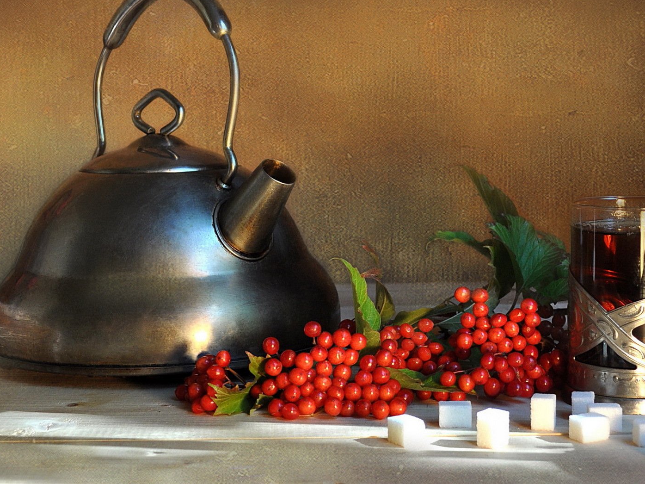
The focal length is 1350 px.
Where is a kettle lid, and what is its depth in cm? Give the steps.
Position in the image: (155, 158)
Edge pixels: (78, 170), (222, 156)
Apparent size = √((222 - 78)² + (170 - 156)²) = 145 px
Real size ≈ 9.2 cm
Depth = focal length · real size / apparent size = 1350 · 9.2 / 145 = 85.7 cm
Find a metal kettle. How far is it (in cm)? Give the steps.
Position in the image: (160, 245)
Edge pixels: (82, 373), (228, 21)
Apparent size = √((228 - 82)² + (373 - 21)²) = 381 px
Real size ≈ 23.1 cm
Depth = focal length · real size / apparent size = 1350 · 23.1 / 381 = 81.9 cm
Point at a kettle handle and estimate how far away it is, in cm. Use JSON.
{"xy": [214, 28], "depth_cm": 83.6}
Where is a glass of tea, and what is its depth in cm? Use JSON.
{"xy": [633, 263], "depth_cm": 75.3}
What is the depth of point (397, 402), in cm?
77.7
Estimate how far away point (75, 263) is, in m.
0.817
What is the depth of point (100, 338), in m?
0.800
